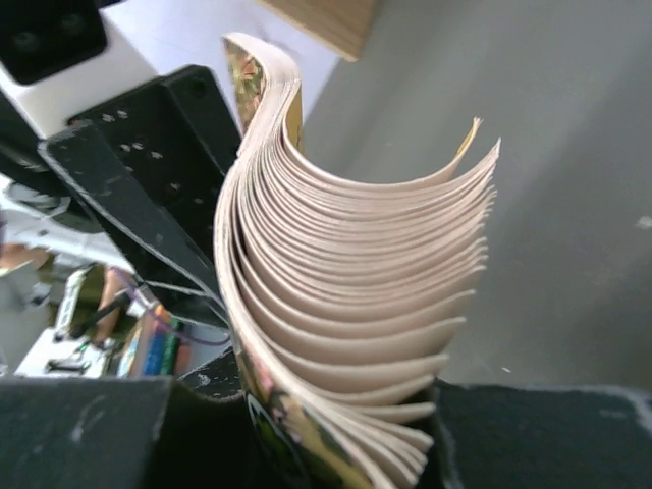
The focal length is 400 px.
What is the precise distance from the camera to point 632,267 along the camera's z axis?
0.648 feet

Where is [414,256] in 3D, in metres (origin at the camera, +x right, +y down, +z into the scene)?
(0.015, 0.001, 0.067)

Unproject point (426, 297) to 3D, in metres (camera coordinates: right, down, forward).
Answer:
(0.016, 0.008, 0.064)

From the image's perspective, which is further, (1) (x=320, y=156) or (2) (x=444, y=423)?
(1) (x=320, y=156)

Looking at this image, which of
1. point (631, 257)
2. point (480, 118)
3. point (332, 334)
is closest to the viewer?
point (332, 334)

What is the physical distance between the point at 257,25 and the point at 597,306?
690 millimetres

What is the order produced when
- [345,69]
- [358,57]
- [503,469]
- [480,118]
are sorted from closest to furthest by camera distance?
[503,469], [480,118], [358,57], [345,69]

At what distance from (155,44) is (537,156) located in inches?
25.95

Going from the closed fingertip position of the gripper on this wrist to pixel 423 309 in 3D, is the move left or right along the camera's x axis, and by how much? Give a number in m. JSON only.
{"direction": "right", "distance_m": 0.019}

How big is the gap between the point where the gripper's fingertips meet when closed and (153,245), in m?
0.073

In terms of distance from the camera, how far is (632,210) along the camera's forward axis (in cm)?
20.6

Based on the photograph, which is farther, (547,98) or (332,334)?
(547,98)

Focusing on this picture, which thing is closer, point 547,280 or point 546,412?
point 546,412

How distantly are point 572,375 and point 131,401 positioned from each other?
9.09 inches

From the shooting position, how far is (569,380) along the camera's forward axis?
20.5 cm

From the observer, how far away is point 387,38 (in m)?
0.548

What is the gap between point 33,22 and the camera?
0.150 metres

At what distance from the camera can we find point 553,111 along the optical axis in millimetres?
269

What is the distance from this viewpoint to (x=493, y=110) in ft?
1.051

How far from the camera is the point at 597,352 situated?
0.198 m

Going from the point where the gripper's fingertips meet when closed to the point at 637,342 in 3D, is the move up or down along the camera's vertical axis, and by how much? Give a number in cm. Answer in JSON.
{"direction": "down", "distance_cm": 2.5}

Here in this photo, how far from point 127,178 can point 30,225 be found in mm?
387

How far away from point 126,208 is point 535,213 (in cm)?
23.6

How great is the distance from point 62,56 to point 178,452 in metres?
0.192

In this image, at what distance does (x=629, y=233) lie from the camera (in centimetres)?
20.4

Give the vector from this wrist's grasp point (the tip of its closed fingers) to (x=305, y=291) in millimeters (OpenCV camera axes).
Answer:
(0, -13, -85)

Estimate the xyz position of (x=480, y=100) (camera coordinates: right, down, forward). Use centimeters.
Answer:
(13.2, -12.6, 33.8)
